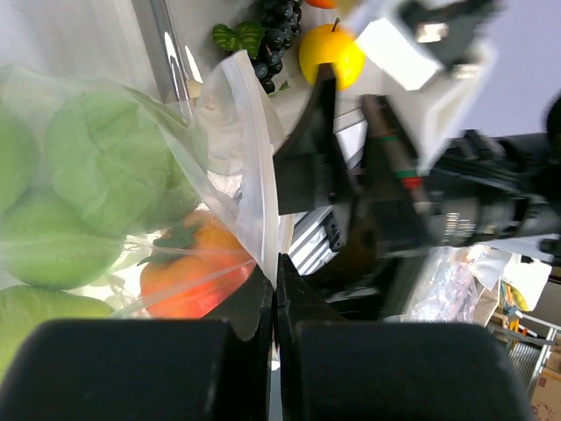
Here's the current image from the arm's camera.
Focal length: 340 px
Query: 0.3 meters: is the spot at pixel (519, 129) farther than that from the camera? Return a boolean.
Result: true
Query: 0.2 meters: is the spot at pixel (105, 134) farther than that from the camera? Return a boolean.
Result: true
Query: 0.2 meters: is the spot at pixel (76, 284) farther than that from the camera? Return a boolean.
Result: true
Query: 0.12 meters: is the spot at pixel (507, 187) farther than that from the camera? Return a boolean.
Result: true
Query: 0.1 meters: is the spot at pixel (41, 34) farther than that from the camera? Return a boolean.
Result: true
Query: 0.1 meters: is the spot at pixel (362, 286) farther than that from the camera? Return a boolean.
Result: true
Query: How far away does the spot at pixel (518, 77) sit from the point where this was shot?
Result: Looks like 0.603 meters.
